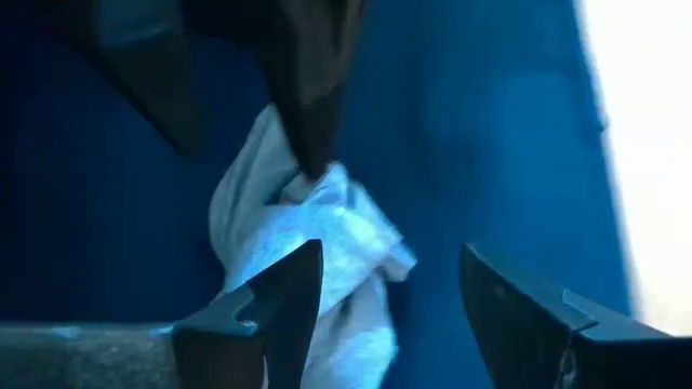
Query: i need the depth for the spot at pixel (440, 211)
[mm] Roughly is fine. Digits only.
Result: 214
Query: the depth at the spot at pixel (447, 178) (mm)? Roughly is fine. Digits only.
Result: 214
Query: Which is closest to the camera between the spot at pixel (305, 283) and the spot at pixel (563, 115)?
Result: spot at pixel (305, 283)
